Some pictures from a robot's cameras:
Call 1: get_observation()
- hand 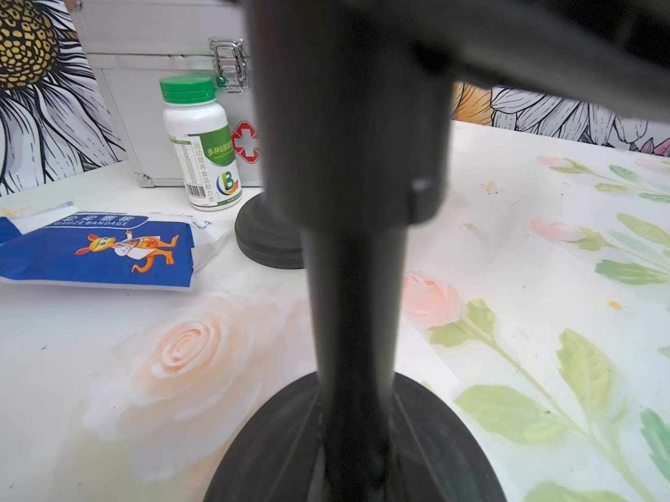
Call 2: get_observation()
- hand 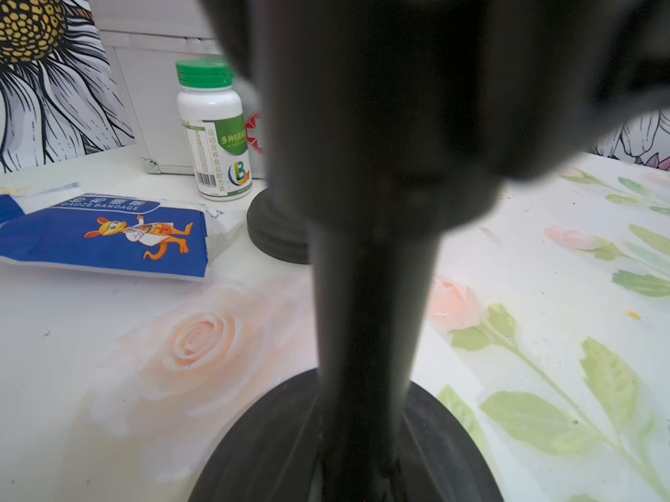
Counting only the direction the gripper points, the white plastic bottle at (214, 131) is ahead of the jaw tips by 201 mm.
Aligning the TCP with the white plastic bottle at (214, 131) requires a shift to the left.
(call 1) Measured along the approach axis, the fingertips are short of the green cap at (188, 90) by 210 mm.
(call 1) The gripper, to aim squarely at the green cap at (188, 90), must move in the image up.
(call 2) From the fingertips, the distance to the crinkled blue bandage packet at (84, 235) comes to 193 mm.
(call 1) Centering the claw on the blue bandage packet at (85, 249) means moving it 176 mm to the left and 0 mm up.
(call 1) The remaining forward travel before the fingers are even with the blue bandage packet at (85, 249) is 105 mm.
